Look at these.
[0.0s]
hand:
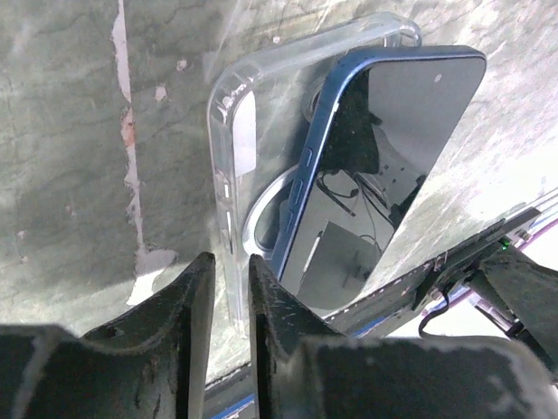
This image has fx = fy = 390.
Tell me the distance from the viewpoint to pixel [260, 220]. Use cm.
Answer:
15.5 cm
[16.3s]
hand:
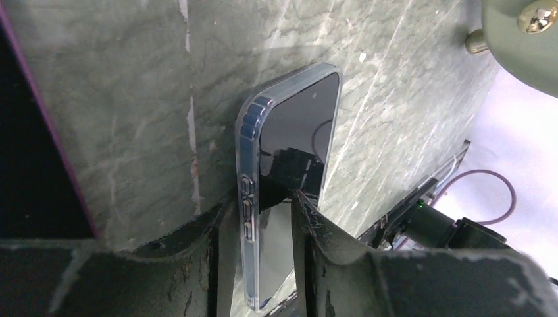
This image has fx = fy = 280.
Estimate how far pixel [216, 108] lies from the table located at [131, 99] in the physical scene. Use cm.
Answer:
3.4 cm
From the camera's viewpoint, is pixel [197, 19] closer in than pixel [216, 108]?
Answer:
yes
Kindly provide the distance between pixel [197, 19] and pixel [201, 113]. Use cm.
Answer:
3.5 cm
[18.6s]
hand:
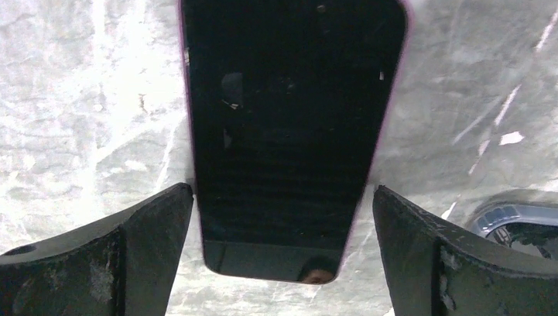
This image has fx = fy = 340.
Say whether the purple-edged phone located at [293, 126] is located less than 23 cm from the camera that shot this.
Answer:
yes
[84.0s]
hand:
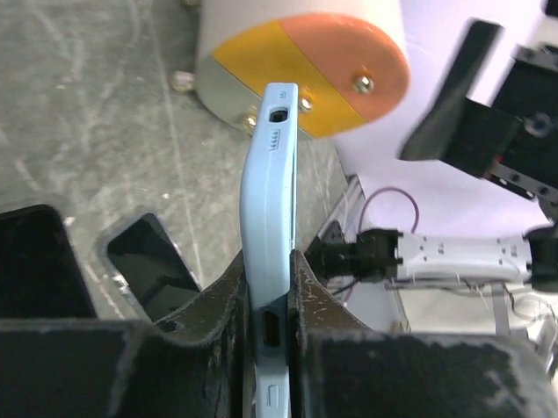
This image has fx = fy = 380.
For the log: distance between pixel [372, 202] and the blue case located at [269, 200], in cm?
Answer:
88.2 cm
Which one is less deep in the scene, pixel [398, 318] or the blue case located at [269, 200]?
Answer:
the blue case located at [269, 200]
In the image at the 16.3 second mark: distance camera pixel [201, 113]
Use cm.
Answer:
11.5 cm
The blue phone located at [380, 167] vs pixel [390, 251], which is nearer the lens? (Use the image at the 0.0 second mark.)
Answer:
the blue phone located at [380, 167]
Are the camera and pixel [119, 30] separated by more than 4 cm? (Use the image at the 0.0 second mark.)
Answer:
yes
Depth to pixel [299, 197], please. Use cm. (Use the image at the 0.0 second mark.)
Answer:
13.9 cm
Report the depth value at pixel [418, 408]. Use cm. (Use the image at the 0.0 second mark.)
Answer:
3.2 cm
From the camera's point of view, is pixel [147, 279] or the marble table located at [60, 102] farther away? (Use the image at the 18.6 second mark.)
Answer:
the marble table located at [60, 102]
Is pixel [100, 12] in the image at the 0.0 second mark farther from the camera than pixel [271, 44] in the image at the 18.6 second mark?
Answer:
no
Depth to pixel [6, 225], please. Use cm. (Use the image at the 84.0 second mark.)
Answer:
28.8 cm
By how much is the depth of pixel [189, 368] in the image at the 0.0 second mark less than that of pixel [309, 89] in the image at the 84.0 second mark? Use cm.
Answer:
34.8 cm
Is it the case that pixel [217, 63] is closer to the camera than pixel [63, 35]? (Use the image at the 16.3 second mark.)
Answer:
no
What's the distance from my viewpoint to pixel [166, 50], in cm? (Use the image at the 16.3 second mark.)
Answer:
9.4 cm
